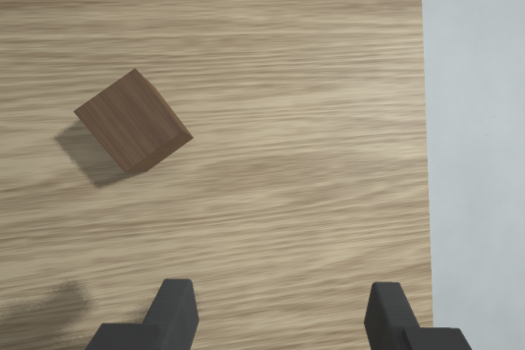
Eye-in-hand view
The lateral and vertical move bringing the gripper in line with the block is 90 millimeters to the left and 48 millimeters up.
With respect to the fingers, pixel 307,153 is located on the right.
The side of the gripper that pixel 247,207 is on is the left.
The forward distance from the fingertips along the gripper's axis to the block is 95 millimeters.
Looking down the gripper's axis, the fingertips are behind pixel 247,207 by 123 millimeters.
